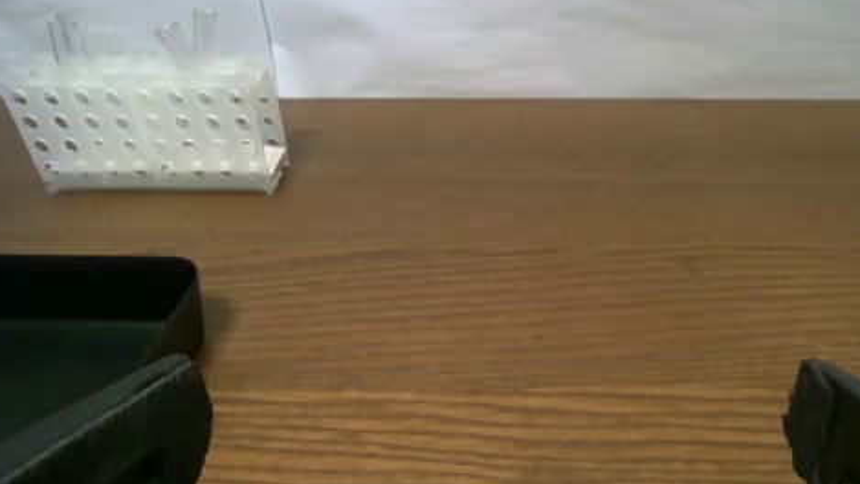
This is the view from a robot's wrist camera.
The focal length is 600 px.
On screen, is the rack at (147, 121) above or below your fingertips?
above
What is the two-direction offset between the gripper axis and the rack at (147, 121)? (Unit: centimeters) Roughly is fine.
26 centimeters left and 7 centimeters down
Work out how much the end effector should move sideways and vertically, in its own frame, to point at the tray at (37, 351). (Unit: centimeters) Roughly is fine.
25 centimeters left and 15 centimeters down
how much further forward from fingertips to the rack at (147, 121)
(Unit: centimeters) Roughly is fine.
33 centimeters
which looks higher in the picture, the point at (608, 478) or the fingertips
the fingertips
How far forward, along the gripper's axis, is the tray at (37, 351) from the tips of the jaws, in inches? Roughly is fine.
7 inches
